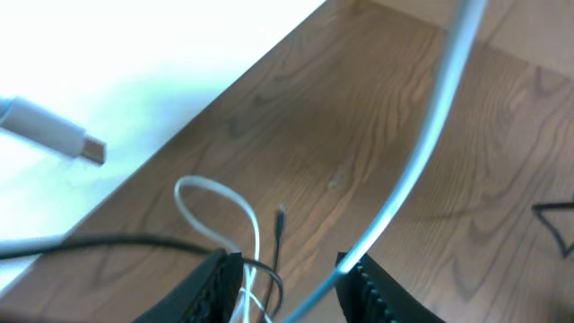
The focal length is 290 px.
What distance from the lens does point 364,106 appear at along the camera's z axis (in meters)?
0.61

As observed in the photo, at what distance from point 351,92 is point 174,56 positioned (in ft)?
1.17

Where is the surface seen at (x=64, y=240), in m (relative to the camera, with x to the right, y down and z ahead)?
(-0.370, 0.130, 0.474)

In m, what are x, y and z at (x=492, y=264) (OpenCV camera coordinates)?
(0.319, 0.160, 0.452)

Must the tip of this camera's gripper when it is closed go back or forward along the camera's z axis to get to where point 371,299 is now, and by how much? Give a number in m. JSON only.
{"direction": "back", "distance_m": 0.023}

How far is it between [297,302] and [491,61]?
0.68 metres

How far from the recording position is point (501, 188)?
0.51m

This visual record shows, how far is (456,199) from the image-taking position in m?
0.51

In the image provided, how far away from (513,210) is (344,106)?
35.4cm

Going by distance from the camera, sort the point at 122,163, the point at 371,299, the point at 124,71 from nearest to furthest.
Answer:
the point at 371,299, the point at 124,71, the point at 122,163

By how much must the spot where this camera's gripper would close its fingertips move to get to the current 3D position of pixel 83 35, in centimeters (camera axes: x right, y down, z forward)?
(-24.9, -18.7, 25.5)

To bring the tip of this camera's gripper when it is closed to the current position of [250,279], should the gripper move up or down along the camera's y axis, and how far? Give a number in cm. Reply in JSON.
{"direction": "down", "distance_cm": 14.6}

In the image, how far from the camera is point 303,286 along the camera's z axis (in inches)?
17.26

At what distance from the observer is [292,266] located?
17.85 inches

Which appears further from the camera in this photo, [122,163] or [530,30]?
[530,30]

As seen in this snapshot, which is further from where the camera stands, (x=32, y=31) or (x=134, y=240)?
(x=134, y=240)

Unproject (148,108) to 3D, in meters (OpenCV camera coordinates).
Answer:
(-0.237, -0.091, 0.489)

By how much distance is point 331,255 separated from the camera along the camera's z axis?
461 mm

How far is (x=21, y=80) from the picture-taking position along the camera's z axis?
32.2 centimetres

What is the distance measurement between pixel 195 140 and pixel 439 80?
20.87 inches

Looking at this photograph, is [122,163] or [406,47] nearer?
[122,163]

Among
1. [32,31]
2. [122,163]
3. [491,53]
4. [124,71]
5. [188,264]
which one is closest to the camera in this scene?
[32,31]

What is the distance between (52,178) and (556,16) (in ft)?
3.13

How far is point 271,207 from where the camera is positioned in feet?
1.65

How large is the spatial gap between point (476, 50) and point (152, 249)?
0.82 metres

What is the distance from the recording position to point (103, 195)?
504mm

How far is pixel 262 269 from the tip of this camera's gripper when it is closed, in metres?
0.38
